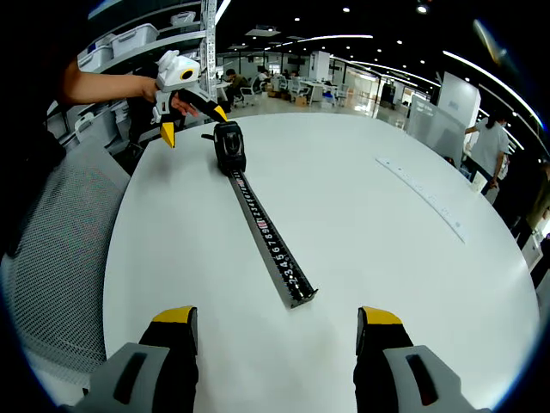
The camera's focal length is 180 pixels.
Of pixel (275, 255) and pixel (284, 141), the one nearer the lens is pixel (275, 255).
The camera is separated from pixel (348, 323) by 14.6 cm.
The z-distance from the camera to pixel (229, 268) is 18.4 cm.
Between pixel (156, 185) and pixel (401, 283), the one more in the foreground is pixel (401, 283).
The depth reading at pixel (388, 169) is 35.7 cm.
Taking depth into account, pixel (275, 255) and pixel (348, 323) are 10.2 cm apart.
